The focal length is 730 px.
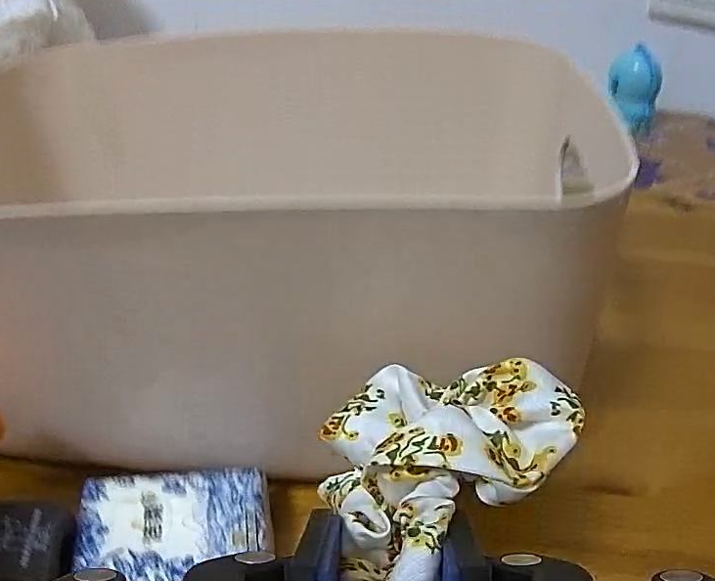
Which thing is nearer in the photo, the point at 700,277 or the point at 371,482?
the point at 371,482

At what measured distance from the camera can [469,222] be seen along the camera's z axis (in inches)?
7.14

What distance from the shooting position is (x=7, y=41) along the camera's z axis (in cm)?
54.9

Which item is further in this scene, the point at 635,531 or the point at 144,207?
the point at 635,531

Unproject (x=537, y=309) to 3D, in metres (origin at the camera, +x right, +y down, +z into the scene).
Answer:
(0.050, 0.005, 0.200)

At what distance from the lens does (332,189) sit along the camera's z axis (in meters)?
0.390

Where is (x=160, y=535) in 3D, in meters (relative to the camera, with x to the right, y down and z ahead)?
(-0.062, 0.075, 0.211)

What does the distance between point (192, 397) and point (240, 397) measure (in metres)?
0.016

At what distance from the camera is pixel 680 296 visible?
0.357 metres

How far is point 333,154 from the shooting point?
0.381 metres

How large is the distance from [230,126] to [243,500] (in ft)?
0.724

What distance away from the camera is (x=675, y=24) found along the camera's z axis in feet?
1.913

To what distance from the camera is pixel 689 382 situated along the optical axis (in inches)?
11.78

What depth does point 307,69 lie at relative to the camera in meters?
0.362

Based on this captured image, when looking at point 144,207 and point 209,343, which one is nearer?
point 144,207

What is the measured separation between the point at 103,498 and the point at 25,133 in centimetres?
23.5

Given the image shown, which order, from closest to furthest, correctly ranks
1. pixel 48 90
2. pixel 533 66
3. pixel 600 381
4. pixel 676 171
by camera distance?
pixel 600 381 < pixel 533 66 < pixel 48 90 < pixel 676 171

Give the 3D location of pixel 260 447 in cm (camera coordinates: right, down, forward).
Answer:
(-3.2, 5.1, 23.5)

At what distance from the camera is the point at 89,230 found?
7.34 inches

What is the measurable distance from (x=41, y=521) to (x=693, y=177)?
0.472 meters

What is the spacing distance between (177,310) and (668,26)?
0.562m

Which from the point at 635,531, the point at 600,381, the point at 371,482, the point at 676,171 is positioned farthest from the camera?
the point at 676,171

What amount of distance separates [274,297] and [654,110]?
1.759 feet
